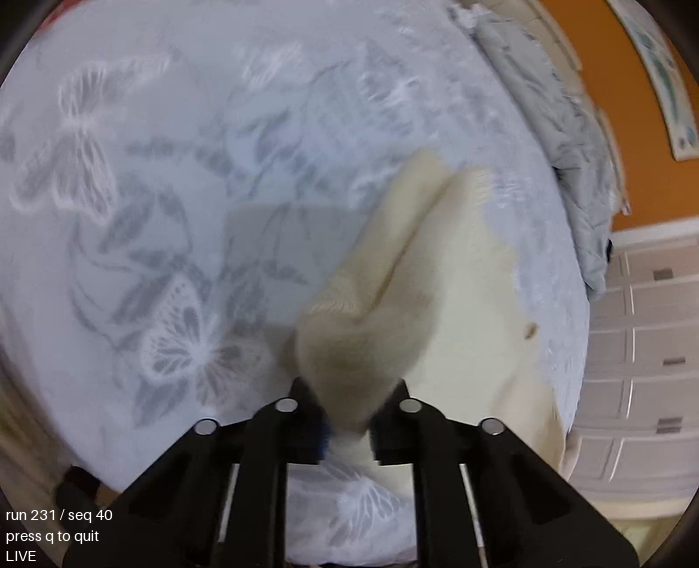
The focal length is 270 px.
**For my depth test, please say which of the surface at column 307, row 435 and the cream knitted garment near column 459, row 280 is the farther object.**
The cream knitted garment near column 459, row 280.

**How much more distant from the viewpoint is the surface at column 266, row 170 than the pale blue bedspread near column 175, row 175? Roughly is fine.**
3 cm.

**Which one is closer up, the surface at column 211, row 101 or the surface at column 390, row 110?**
The surface at column 211, row 101.

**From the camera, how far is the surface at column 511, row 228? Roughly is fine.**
37 cm.

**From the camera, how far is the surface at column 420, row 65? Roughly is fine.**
29 cm.

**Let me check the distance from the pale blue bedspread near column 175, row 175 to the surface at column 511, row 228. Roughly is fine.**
44 cm.

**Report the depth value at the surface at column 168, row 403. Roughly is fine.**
11 cm.

